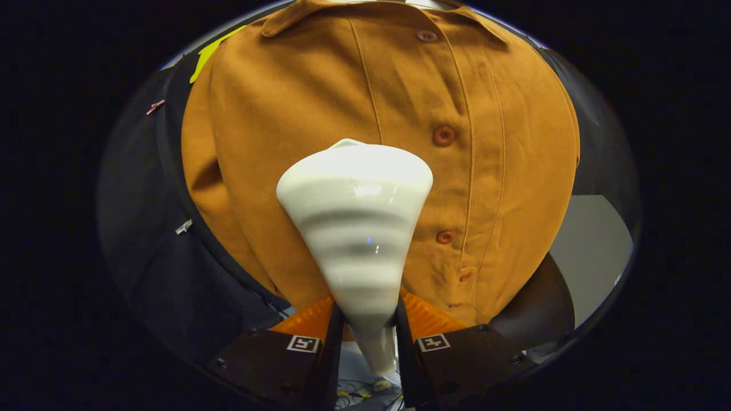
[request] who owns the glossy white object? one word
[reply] Unknown
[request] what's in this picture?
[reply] A gripper holds a glossy white cone-shaped object with a ridged surface in front of a brown-orange buttoned garment, with dark fabric off to the left.
[request] I'm wondering how far the button placket at (456,142) is from the point at (480,114). Give it in cm.
[reply] About 3 cm
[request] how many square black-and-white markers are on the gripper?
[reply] There are two markers.
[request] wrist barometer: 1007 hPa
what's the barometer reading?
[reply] The barometer reads 1007 hPa.
